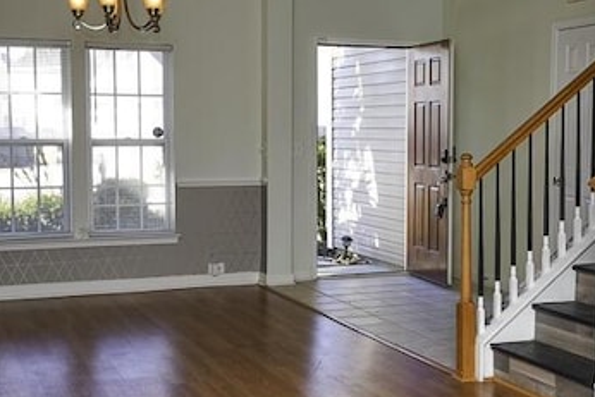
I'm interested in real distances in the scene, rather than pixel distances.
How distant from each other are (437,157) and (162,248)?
7.77ft

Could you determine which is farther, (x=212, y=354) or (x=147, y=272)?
(x=147, y=272)

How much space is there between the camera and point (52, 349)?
5786 millimetres

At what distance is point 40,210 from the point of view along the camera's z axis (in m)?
7.55

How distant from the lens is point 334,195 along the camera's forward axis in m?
10.7

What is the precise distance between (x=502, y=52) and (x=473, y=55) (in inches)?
17.6

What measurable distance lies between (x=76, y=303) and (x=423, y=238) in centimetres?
298

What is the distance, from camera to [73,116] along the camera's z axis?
751 cm

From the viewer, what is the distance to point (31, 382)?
505 centimetres

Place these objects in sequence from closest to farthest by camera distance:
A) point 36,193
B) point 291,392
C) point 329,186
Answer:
point 291,392 → point 36,193 → point 329,186

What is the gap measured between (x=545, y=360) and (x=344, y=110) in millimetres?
6008

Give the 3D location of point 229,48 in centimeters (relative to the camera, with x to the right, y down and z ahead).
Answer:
(-54, -119, 794)

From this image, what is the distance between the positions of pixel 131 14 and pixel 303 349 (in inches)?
128

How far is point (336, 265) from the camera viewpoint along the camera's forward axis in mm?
9282

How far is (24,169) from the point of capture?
7468 mm

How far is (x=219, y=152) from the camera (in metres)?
7.97

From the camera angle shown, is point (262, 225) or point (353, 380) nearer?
point (353, 380)

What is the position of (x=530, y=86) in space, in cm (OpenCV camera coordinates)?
(171, -82, 719)

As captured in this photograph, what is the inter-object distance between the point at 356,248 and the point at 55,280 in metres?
3.63

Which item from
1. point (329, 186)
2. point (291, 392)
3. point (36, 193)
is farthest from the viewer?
point (329, 186)

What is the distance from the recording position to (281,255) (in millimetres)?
8014

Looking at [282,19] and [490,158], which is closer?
[490,158]

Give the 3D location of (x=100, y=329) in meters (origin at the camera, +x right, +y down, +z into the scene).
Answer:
(-1.25, 0.83, 6.36)
